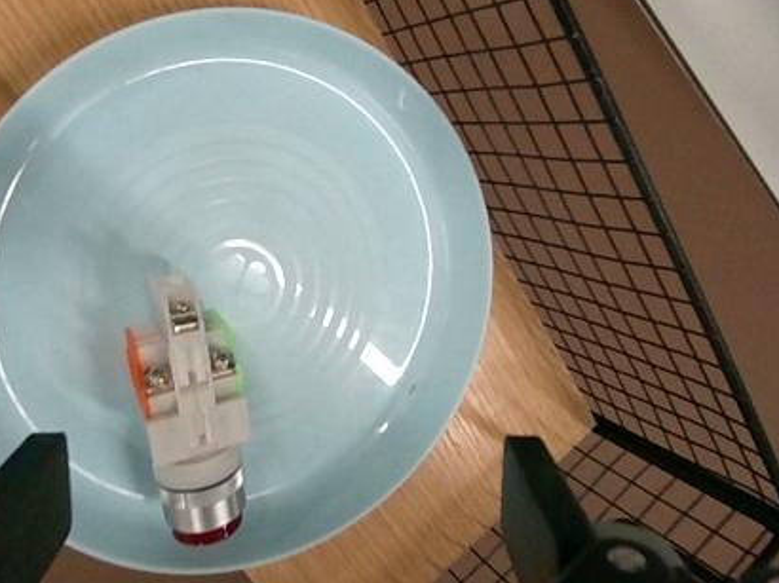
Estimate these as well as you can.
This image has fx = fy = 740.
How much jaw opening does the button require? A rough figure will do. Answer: about 1 inch
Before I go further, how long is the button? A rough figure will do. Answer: about 3 inches
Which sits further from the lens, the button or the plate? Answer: the plate
